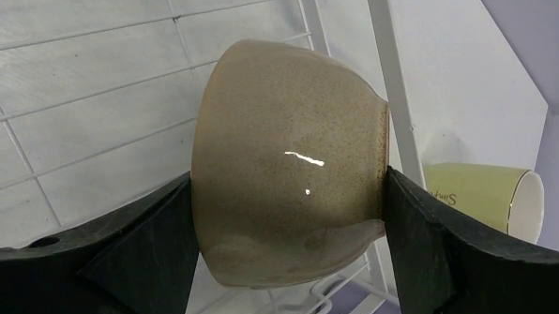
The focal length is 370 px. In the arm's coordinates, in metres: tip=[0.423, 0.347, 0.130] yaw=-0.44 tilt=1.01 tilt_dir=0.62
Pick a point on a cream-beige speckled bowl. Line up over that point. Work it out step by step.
Cream-beige speckled bowl: at (281, 180)
Where the gripper would land: (294, 176)
Gap right in the image ≈ -0.019 m
Gap up in the image ≈ 0.003 m
Image right, in the arm's axes = (cos(yaw), sin(yaw)) = (cos(-0.44), sin(-0.44)) = (0.905, -0.426)
Image up, in the arm's axes = (-sin(yaw), cos(yaw)) = (0.426, 0.905)
Move = gap right * image right + gap up * image up = -0.019 * (0.905, -0.426) + 0.003 * (0.426, 0.905) = (-0.016, 0.011) m
Target = tip + move = (0.423, 0.347) + (-0.016, 0.011) = (0.407, 0.358) m
Length of the move = sqrt((-0.016)^2 + 0.011^2) = 0.019 m
Lined up already (within 0.02 m)? 0.019 < 0.02, so yes
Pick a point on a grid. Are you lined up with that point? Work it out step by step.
Grid: at (94, 96)
Where the gripper would land: (294, 176)
Gap right in the image ≈ -0.056 m
Gap up in the image ≈ 0.034 m
Image right, in the arm's axes = (cos(yaw), sin(yaw)) = (cos(-0.44), sin(-0.44)) = (0.905, -0.426)
Image up, in the arm's axes = (-sin(yaw), cos(yaw)) = (0.426, 0.905)
Move = gap right * image right + gap up * image up = -0.056 * (0.905, -0.426) + 0.034 * (0.426, 0.905) = (-0.036, 0.055) m
Target = tip + move = (0.423, 0.347) + (-0.036, 0.055) = (0.387, 0.402) m
Length of the move = sqrt((-0.036)^2 + 0.055^2) = 0.066 m
Lined up (within 0.02 m)? 0.066 >= 0.02, so no
